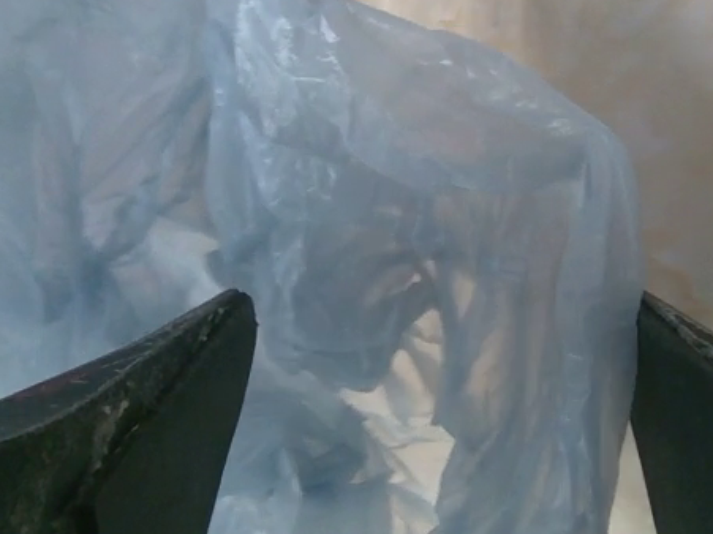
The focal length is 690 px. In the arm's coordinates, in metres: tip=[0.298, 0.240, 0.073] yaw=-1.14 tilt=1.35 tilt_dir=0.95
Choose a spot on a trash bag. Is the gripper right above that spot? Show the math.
Trash bag: pixel (414, 236)
Spot straight below the gripper: (443, 302)
Error right in the picture ≈ -0.003 m
Error up in the picture ≈ 0.015 m
Picture right, in the arm's axes = (cos(yaw), sin(yaw)) = (cos(-1.14), sin(-1.14)) = (0.418, -0.909)
Picture up, in the arm's axes = (-sin(yaw), cos(yaw)) = (0.909, 0.418)
Move = error right · picture right + error up · picture up = -0.003 · (0.418, -0.909) + 0.015 · (0.909, 0.418) = (0.012, 0.009) m
Goal = tip + move = (0.298, 0.240) + (0.012, 0.009) = (0.310, 0.249) m
Length of the move = √(0.012² + 0.009²) = 0.015 m
Lined up (within 0.02 m)? 0.015 < 0.02, so yes
